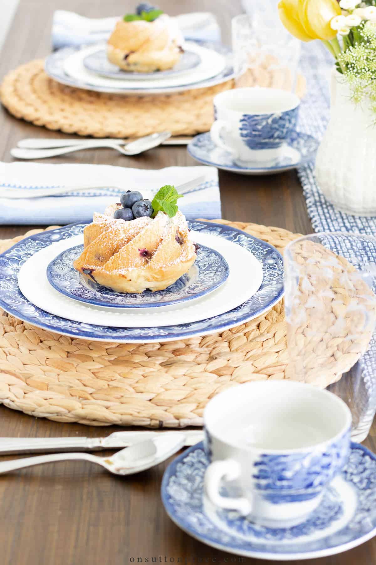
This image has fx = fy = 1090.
Which one is closer up, the blue and white saucer seen at (104, 296) or the blue and white dinner plate seen at (148, 88)?
The blue and white saucer
The silver knife seen at (89, 141) or the white linen napkin seen at (103, 28), farther from camera?
The white linen napkin
Based on this photo, what's the distance between the white linen napkin seen at (103, 28) and the blue and white saucer seen at (104, 296)? Report lengths in feet. No need to be exact.
3 feet
Longest dimension, the blue and white dinner plate seen at (148, 88) vs the blue and white saucer seen at (104, 296): which is greater?
The blue and white dinner plate
